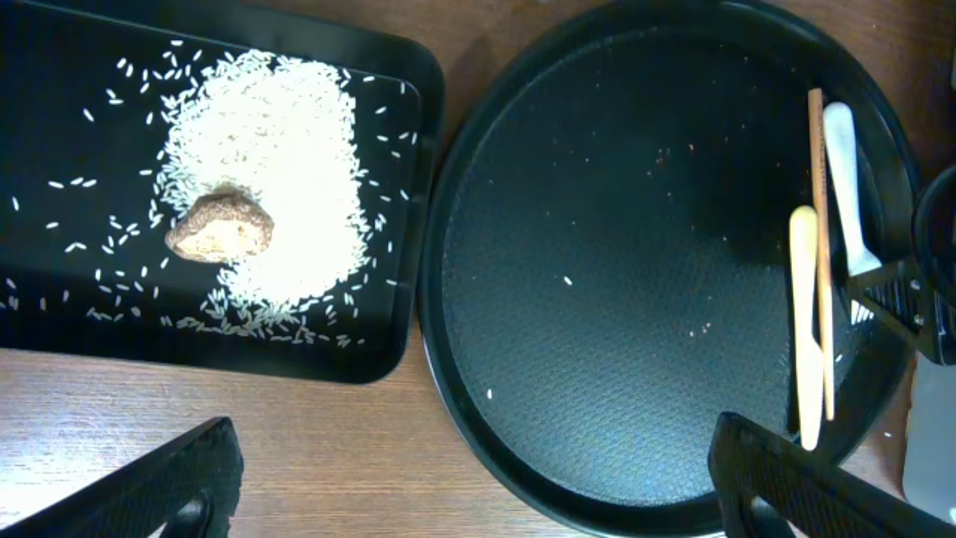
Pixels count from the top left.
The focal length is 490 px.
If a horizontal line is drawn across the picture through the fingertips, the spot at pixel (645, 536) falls below it.
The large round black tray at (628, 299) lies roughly 25.8 centimeters from the fingertips.
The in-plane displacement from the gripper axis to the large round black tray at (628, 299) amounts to 10.1 centimeters right and 9.1 centimeters down.
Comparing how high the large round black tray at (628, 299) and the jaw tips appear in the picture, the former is higher.
